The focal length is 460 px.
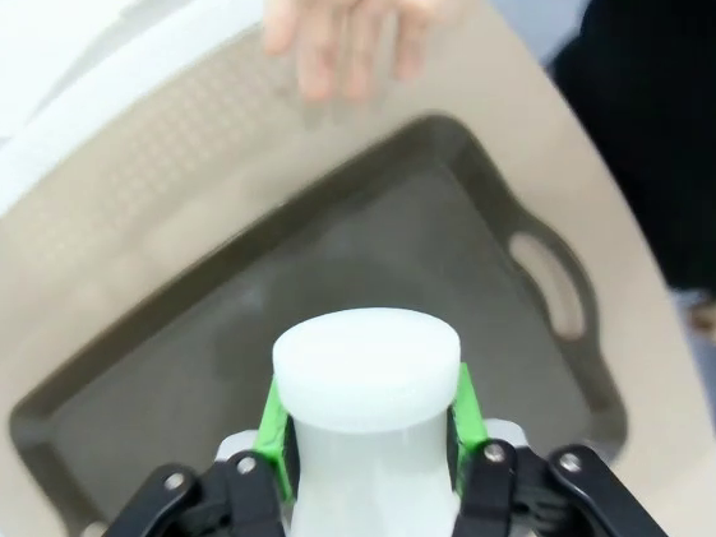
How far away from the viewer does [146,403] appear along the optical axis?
0.906ft

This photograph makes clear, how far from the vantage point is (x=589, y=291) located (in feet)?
0.898

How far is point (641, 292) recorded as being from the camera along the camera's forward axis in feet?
1.046

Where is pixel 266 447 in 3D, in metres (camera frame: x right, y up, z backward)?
(-0.023, -0.045, -0.109)

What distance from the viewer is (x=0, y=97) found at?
267 millimetres

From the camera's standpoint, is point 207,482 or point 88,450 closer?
point 207,482

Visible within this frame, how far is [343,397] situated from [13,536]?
37.9 centimetres

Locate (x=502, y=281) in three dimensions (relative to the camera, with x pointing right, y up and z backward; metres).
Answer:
(0.097, -0.008, -0.301)

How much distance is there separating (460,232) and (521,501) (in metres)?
0.219

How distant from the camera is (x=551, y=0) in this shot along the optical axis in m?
1.096

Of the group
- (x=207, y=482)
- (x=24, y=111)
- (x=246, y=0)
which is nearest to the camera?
(x=207, y=482)

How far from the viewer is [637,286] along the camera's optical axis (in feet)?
1.045

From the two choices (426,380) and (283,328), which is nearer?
(426,380)

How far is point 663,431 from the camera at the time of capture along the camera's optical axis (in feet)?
1.049

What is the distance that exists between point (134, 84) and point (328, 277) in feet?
0.592

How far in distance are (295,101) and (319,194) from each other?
67 mm

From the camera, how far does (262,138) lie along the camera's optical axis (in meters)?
0.289

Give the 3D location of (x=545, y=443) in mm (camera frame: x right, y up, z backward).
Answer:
(138, -127, -303)

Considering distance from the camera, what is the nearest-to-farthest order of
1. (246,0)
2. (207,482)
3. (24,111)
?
(207,482), (246,0), (24,111)

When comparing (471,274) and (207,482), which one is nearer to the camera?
(207,482)

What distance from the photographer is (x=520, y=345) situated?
30.2cm

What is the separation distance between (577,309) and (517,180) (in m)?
0.099

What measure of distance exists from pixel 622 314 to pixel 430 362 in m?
0.275
